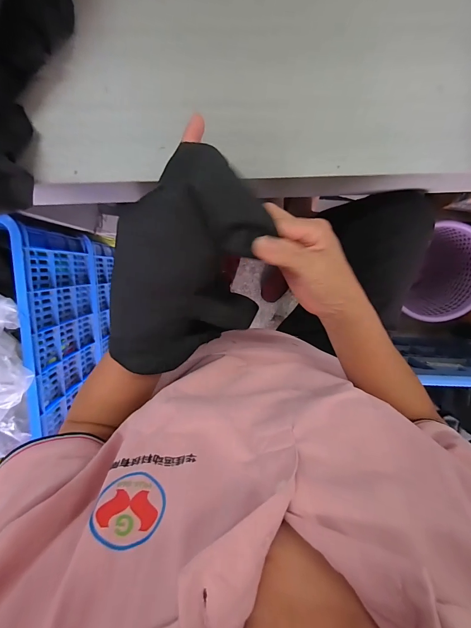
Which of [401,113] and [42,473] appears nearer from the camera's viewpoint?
[42,473]

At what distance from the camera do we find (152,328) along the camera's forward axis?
31.9 cm

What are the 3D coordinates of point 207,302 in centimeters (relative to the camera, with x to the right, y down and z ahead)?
(-2.8, -1.1, 31.3)

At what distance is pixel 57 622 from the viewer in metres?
0.16

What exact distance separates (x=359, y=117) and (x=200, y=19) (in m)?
0.24

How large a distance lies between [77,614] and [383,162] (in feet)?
1.82

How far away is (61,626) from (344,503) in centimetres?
16.5

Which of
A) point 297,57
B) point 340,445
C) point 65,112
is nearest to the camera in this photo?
point 340,445

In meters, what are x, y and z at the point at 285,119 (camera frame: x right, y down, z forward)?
(0.074, -0.290, 0.475)

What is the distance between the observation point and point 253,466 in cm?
22.8

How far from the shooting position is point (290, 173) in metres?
0.51

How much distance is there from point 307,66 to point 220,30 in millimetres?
124

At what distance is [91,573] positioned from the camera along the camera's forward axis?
176 millimetres

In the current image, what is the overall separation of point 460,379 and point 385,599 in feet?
2.51

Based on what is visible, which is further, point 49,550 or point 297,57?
point 297,57

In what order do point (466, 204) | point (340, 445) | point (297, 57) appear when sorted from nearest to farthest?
point (340, 445), point (297, 57), point (466, 204)

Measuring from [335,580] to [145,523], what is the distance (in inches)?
4.49

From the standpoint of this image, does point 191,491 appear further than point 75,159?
No

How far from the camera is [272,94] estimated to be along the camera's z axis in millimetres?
460

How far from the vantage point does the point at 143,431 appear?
260mm

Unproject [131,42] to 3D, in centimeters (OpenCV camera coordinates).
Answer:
(-12.7, -33.3, 39.1)

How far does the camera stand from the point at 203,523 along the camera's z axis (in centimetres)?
19.4

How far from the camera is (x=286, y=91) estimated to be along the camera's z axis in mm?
456
